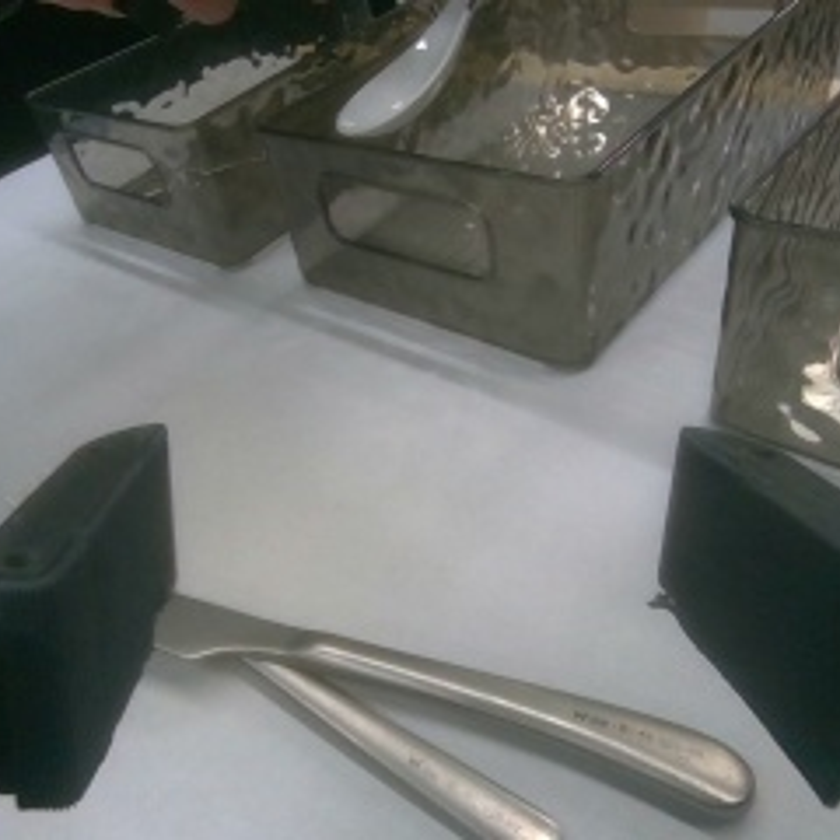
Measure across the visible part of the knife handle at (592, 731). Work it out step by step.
True span ≈ 10.8 cm
Endpoints: (318, 634), (750, 788)
Span in the image = √((750 - 318)² + (788 - 634)²) = 459 px
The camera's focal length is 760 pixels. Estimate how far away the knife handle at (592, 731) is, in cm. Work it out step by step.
Depth = focal length · true span / span in the image = 760 · 10.8 / 459 = 17.9 cm
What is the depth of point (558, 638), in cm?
20.5
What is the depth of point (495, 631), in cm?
21.1
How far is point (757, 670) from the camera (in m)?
0.083
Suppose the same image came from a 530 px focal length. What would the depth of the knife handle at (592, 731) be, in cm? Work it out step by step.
Depth = focal length · true span / span in the image = 530 · 10.8 / 459 = 12.5 cm
